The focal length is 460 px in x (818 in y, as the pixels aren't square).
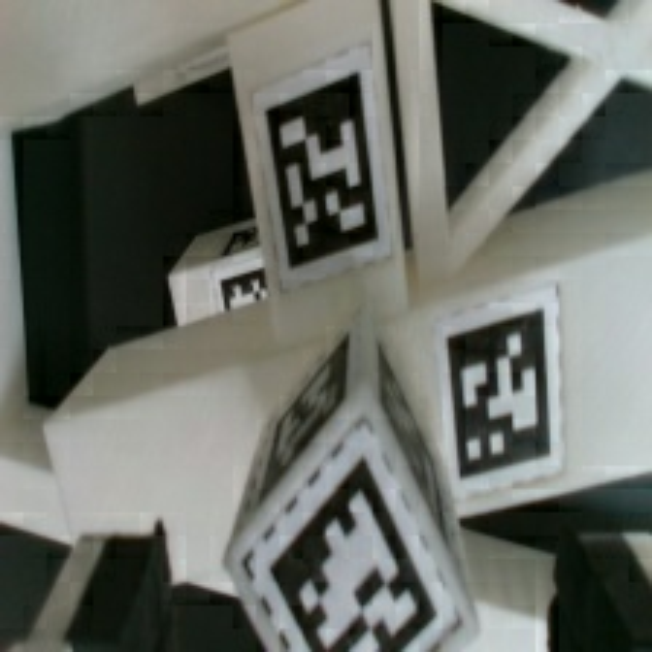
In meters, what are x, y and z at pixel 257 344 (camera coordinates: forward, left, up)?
(0.111, 0.018, -0.003)

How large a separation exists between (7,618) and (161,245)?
15.3 centimetres

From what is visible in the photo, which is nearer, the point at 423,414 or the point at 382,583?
the point at 382,583

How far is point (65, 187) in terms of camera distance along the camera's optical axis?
0.217 m

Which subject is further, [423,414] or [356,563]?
[423,414]

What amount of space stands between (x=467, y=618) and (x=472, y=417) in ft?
0.110

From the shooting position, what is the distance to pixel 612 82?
0.097 meters

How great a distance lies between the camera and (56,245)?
0.223m

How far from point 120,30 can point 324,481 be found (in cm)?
6.8

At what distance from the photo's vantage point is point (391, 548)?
76mm

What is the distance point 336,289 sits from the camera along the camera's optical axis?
0.337 feet

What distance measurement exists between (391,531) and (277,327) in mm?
42

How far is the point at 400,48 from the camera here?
9.9cm

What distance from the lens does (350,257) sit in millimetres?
101

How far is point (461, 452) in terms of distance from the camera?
0.107 meters

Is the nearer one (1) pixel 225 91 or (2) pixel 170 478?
(2) pixel 170 478

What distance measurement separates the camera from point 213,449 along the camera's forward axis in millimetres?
111

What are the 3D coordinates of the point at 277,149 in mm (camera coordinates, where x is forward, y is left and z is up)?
(98, 11, 21)

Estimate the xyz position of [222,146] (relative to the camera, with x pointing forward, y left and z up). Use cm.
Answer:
(20.5, 4.8, 4.3)

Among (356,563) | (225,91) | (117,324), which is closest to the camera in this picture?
(356,563)

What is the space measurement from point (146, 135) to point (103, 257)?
42 millimetres

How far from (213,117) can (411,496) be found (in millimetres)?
159

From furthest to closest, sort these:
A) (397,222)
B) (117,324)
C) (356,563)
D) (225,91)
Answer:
(117,324) → (225,91) → (397,222) → (356,563)
